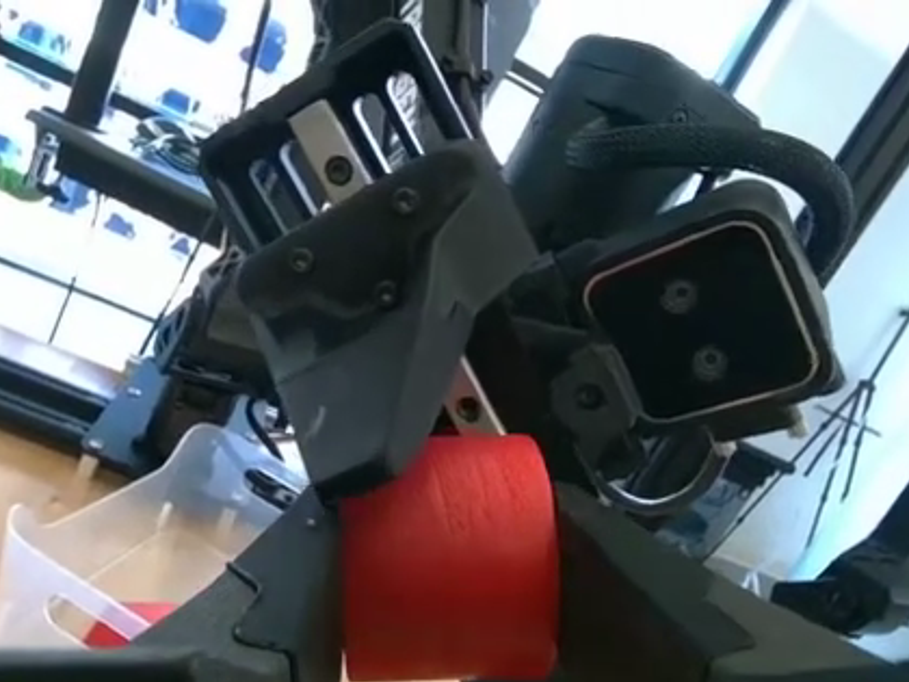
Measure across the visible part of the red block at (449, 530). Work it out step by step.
Physical span ~ 3.3 cm
Edges: (448, 438), (452, 679)
Span in the image = sqrt((452 - 448)**2 + (679 - 438)**2) = 241 px
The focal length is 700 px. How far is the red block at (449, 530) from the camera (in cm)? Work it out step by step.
Distance = focal length * physical span / span in the image = 700 * 3.3 / 241 = 9.6 cm
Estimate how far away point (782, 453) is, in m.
3.108
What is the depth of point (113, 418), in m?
0.537
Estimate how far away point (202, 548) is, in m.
0.470
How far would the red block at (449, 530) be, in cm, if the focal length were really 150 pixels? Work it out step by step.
Distance = focal length * physical span / span in the image = 150 * 3.3 / 241 = 2.1 cm
